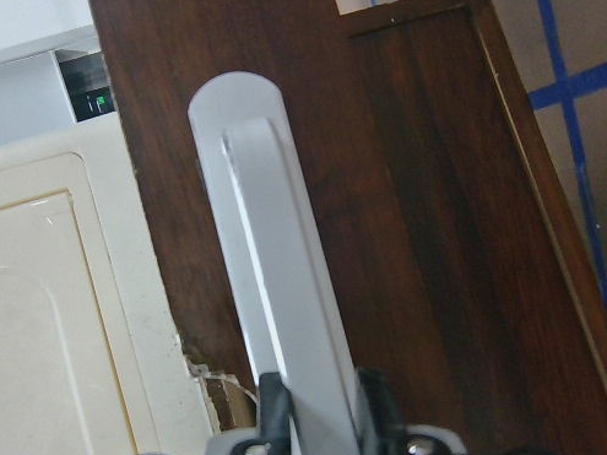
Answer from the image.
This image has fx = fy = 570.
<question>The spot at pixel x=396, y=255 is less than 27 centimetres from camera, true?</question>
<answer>Yep.</answer>
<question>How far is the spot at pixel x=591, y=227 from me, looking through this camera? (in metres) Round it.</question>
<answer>0.29 metres.</answer>
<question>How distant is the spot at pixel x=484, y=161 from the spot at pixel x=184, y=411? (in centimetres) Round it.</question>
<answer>20 centimetres.</answer>
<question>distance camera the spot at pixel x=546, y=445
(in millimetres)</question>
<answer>284 millimetres.</answer>
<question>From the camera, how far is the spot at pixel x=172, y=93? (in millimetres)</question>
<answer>189 millimetres.</answer>
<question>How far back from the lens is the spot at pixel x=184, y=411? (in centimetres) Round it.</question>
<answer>28 centimetres.</answer>
